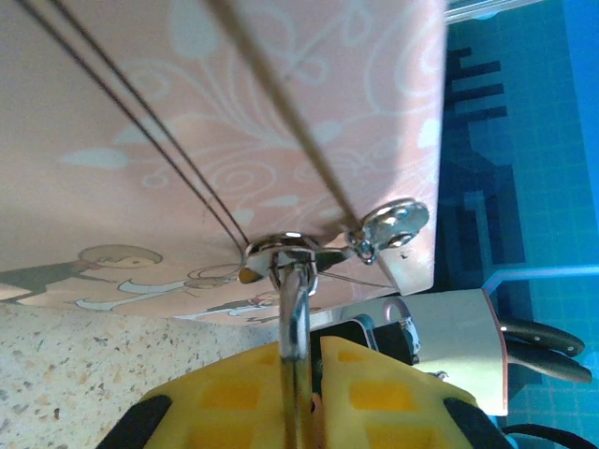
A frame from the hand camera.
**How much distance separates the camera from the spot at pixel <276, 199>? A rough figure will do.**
Maybe 6 centimeters.

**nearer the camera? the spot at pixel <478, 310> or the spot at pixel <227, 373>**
That would be the spot at pixel <227, 373>.

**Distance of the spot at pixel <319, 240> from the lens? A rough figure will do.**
Roughly 8 centimeters from the viewpoint.

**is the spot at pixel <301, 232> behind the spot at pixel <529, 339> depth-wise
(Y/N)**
N

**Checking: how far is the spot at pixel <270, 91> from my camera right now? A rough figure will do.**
Roughly 4 centimeters from the viewpoint.

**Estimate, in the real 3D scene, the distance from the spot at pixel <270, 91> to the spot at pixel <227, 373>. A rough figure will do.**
5 centimeters

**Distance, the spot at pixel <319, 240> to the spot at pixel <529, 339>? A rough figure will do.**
Roughly 55 centimeters in a straight line.

